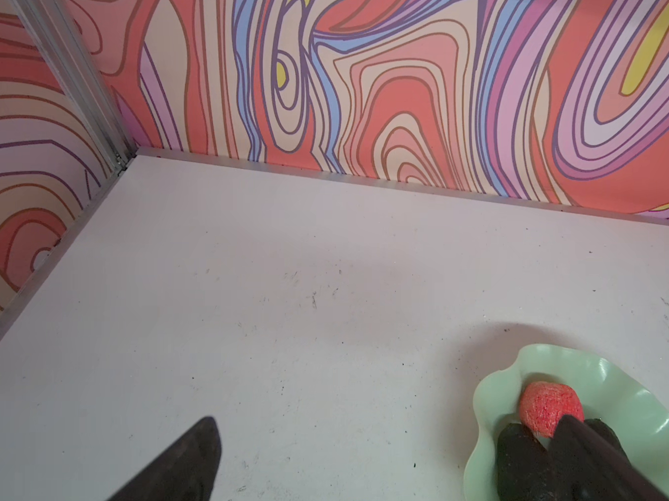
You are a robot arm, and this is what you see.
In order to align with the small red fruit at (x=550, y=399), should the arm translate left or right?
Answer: That's right.
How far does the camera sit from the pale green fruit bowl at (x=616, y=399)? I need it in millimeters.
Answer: It's roughly 340mm from the lens.
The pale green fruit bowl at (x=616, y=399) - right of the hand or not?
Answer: Yes.
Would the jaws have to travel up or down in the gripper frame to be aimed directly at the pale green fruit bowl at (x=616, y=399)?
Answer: Go down.
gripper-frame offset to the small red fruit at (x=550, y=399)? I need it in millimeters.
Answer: You'd move 158mm to the right, 167mm down and 154mm forward.
